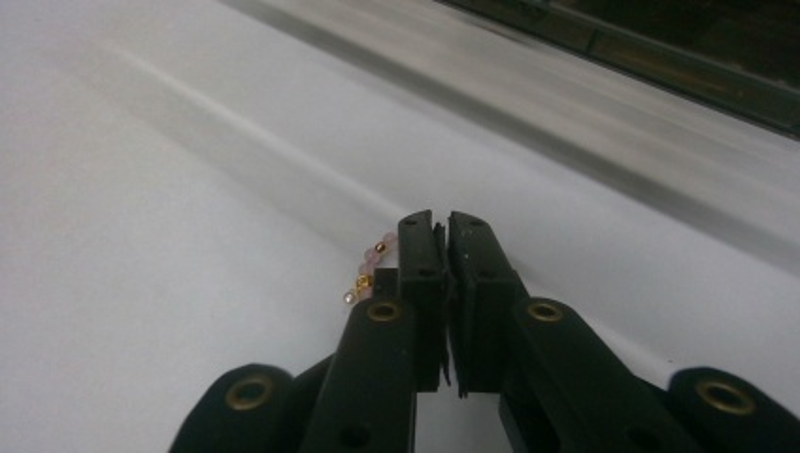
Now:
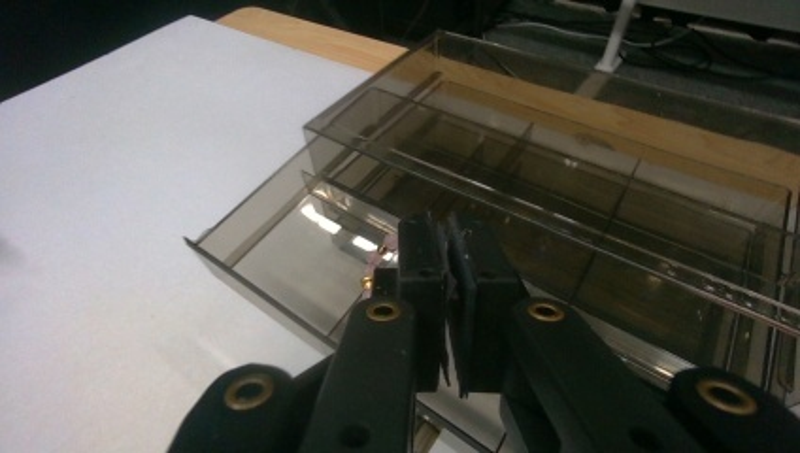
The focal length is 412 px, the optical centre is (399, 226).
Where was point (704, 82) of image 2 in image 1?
out of view
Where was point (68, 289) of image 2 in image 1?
out of view
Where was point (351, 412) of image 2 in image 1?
on the gripper
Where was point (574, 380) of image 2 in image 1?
on the gripper
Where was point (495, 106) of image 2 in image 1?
out of view
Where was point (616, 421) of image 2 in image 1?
on the gripper
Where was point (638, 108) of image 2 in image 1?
out of view
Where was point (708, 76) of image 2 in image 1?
out of view
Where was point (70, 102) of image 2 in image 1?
out of view
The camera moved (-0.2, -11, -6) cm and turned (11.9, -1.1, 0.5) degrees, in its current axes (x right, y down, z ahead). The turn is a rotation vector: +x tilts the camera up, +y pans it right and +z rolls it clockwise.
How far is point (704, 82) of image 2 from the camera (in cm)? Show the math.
Same point in image 1: out of view, so can't triangulate
Estimated depth: about 143.5 cm
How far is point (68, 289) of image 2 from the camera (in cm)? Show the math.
Same point in image 1: out of view, so can't triangulate
Estimated depth: about 28.0 cm
